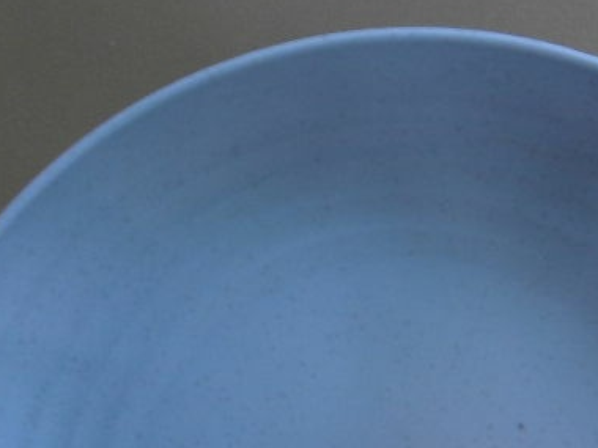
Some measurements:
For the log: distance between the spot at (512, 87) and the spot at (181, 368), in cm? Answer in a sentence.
The distance of the spot at (512, 87) from the spot at (181, 368) is about 10.0cm.

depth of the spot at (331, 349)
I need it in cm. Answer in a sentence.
The spot at (331, 349) lies at roughly 17.4cm from the camera.

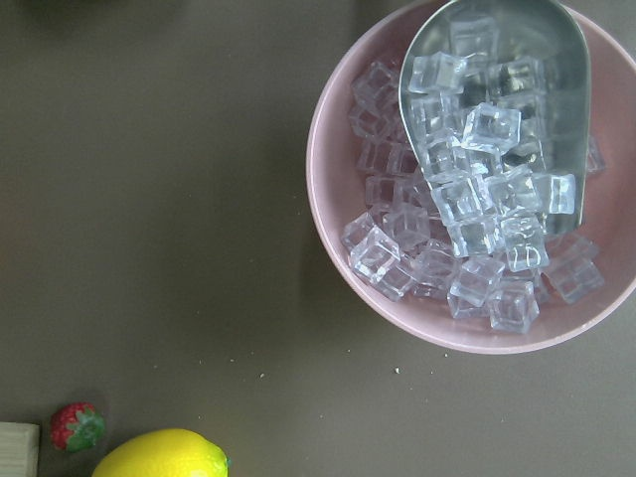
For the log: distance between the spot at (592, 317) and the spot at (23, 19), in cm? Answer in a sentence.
The distance of the spot at (592, 317) from the spot at (23, 19) is about 44.1cm.

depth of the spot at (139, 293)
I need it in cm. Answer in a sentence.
The spot at (139, 293) lies at roughly 34.0cm from the camera.

